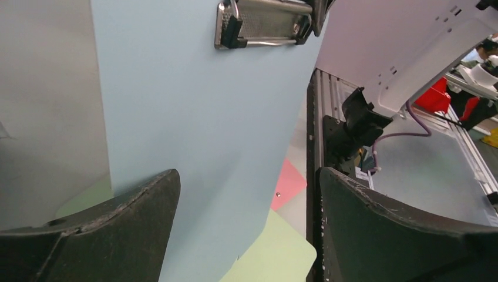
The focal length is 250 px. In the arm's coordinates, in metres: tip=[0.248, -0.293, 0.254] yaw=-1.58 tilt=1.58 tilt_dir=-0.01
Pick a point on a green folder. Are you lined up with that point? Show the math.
Green folder: pixel (277, 259)
Spot straight below the gripper: (210, 236)
Error right in the image ~ 0.124 m
Error up in the image ~ 0.022 m, ignoring height (the point only appears below the landing spot because of the viewpoint)
Image right, in the arm's axes = (cos(yaw), sin(yaw)) = (cos(-1.58), sin(-1.58)) = (-0.009, -1.000)
Image up, in the arm's axes = (-sin(yaw), cos(yaw)) = (1.000, -0.009)
Move = error right * image right + error up * image up = 0.124 * (-0.009, -1.000) + 0.022 * (1.000, -0.009) = (0.021, -0.124) m
New position = tip + move = (0.248, -0.293) + (0.021, -0.124) = (0.269, -0.417) m
Distance to move = sqrt(0.021**2 + (-0.124)**2) = 0.126 m
Lined up (within 0.02 m)? 0.126 >= 0.02, so no
